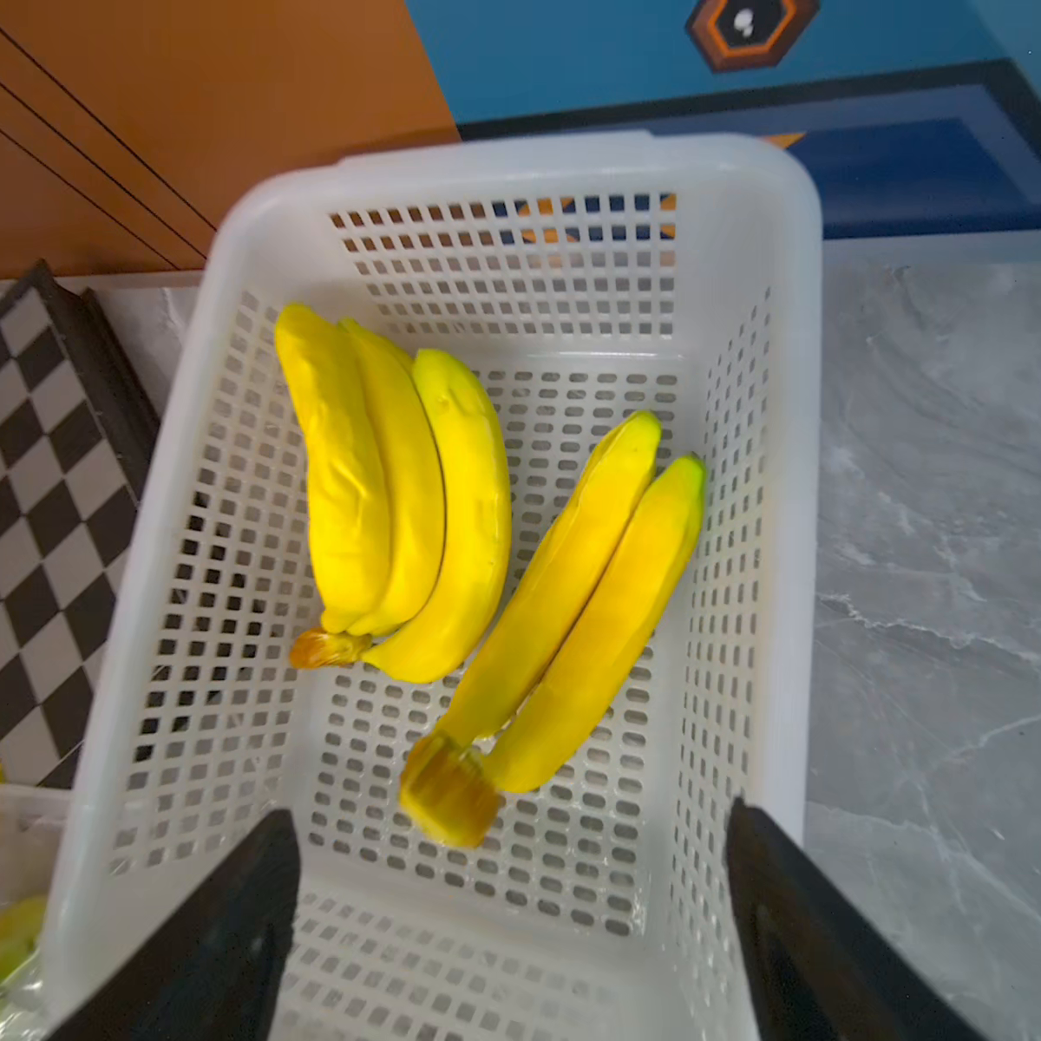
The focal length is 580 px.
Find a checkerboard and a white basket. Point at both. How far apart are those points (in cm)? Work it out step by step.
Checkerboard: at (26, 424), depth ≈ 38.9 cm
White basket: at (611, 265), depth ≈ 27.4 cm
Gap across the image ≈ 37.5 cm
Depth gap = 38.9 − 27.4 = 11.5 cm
Total distance = √(gap across the image² + depth gap²) = √(37.5² + 11.5²) = 39.2 cm
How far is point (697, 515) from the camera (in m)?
0.255
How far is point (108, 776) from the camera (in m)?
0.240
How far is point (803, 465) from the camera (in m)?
0.189
